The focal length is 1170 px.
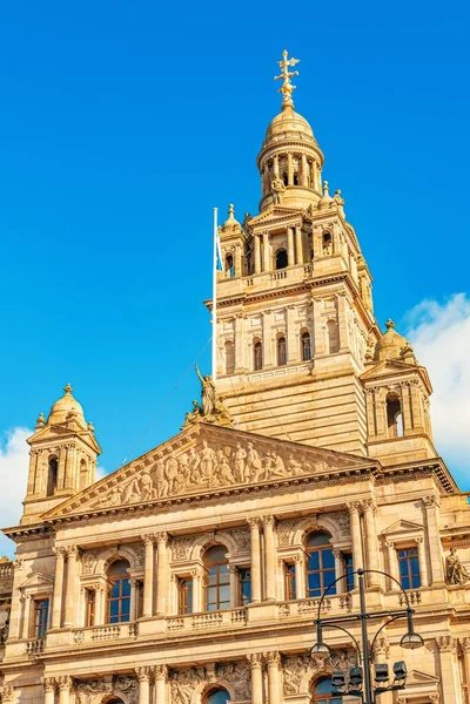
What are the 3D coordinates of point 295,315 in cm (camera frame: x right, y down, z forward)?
(309, -189, 5950)

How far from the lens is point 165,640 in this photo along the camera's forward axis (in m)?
44.9

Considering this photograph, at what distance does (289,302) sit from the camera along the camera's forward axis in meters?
59.9

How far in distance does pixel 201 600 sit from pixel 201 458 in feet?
19.3

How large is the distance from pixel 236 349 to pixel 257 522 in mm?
15242

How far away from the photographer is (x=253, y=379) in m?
58.5

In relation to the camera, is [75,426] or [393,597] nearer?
[393,597]

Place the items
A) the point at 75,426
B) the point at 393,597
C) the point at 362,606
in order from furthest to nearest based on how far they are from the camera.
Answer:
the point at 75,426 > the point at 393,597 > the point at 362,606

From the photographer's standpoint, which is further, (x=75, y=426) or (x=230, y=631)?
(x=75, y=426)

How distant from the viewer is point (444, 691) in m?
41.2

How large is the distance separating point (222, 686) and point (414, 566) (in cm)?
861

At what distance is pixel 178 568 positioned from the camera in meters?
47.0

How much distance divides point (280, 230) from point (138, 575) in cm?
2243

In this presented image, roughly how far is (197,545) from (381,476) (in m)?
7.96

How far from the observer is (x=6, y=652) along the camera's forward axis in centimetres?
4859

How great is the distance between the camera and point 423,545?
44.2 meters

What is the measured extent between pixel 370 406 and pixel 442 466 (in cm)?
380

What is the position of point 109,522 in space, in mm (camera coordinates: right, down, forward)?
(-5215, 7124, 48625)

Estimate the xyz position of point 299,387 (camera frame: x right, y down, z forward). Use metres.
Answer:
(3.12, 1.74, 56.78)

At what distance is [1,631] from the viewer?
168 feet

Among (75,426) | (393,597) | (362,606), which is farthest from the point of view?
(75,426)

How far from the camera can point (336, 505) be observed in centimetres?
4534

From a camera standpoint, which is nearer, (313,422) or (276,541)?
(276,541)
